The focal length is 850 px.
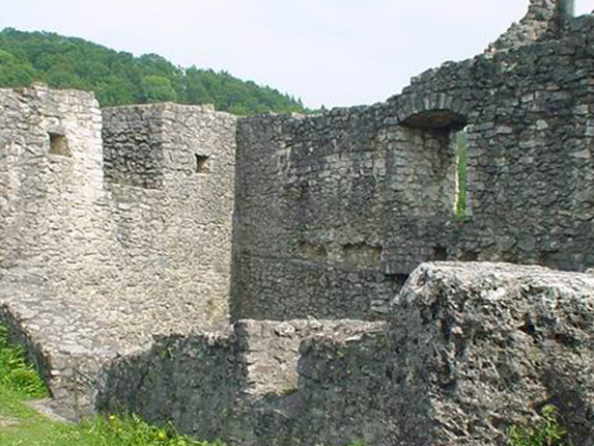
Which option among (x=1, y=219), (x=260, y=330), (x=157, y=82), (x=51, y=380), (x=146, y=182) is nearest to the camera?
(x=260, y=330)

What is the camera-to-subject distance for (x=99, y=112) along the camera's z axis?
526 inches

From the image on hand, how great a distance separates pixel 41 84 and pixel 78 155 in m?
1.16

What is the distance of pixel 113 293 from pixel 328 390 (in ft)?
28.5

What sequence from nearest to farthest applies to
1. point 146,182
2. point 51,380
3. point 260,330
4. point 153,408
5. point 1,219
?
point 260,330, point 153,408, point 51,380, point 1,219, point 146,182

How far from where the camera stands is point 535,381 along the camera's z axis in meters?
2.78

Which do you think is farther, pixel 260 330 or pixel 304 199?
pixel 304 199

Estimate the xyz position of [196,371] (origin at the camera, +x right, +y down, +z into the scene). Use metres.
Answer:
(-0.81, 1.21, 6.88)

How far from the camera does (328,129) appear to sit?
1297cm

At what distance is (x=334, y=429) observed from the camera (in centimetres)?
535

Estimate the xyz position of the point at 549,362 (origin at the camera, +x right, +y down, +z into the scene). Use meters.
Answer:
(0.82, 0.45, 2.76)

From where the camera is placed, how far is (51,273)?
12294mm

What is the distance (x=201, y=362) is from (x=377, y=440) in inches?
88.6

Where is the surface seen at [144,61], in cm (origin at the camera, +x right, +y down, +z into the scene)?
(-816, -864, 4536)

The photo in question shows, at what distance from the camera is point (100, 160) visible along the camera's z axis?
520 inches

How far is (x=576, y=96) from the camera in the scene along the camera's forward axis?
788cm

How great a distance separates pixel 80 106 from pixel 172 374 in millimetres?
6923

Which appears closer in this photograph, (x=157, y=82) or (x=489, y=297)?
(x=489, y=297)

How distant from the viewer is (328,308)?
42.3 feet

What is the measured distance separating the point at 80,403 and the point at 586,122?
5777 mm

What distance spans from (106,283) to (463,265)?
10.8m

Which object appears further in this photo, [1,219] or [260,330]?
[1,219]

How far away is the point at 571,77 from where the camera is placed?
26.0 ft
